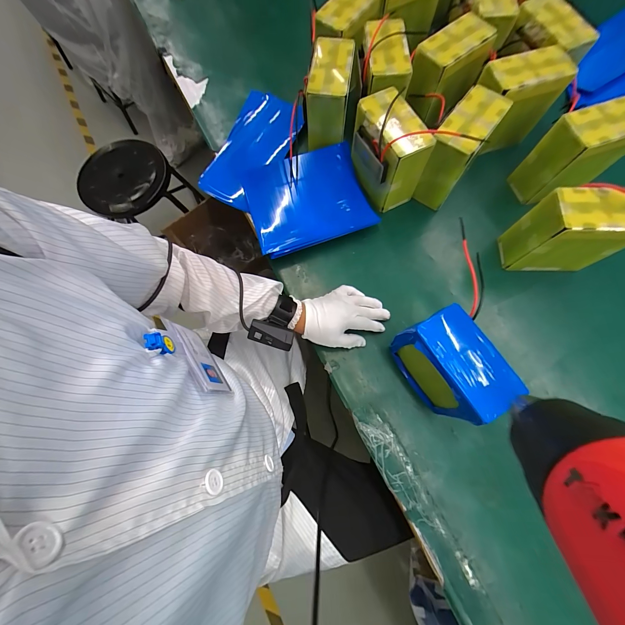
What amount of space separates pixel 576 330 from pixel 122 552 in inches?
27.81

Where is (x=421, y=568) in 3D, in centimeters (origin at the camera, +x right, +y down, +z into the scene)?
(26.0, 61.0, 66.4)

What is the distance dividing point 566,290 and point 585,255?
76 millimetres

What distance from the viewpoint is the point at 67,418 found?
16.4 cm

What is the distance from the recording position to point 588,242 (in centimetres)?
43.4

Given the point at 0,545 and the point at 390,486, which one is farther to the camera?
the point at 390,486

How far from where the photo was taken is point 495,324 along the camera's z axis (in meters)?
0.520

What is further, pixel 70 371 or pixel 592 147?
pixel 592 147

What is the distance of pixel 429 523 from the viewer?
429 millimetres

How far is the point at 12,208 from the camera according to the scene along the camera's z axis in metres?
0.192

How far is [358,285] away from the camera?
0.543 meters

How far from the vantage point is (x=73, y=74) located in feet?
5.326

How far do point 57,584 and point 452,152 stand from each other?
619 mm

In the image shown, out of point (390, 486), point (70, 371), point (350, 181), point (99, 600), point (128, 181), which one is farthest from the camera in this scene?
point (128, 181)

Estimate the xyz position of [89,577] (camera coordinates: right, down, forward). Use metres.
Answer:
(-0.113, 0.134, 0.141)

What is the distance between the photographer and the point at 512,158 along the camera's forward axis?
0.614 meters

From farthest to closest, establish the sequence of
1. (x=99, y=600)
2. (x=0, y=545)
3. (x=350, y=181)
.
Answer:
1. (x=350, y=181)
2. (x=99, y=600)
3. (x=0, y=545)

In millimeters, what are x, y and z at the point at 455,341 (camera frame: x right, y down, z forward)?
(188, 38, 367)

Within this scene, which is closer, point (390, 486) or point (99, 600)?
point (99, 600)

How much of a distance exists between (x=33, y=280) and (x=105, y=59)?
158.6cm

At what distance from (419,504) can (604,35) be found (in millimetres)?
1031

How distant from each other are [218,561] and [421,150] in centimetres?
57.5

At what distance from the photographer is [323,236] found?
545 millimetres
